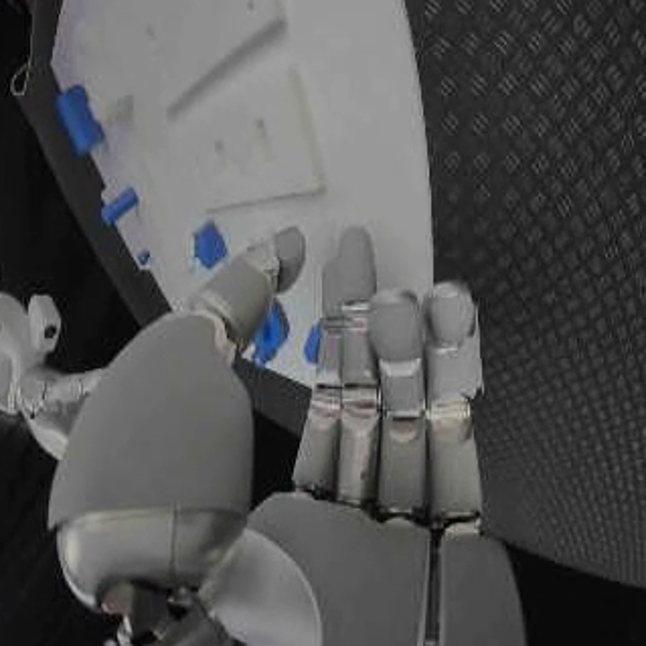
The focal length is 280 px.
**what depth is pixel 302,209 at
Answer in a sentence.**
Pixel 302,209 is at a depth of 15.0cm.

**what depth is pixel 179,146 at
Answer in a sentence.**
Pixel 179,146 is at a depth of 15.8cm.

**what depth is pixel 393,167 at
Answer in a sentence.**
Pixel 393,167 is at a depth of 11.3cm.

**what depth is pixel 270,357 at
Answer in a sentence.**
Pixel 270,357 is at a depth of 24.5cm.

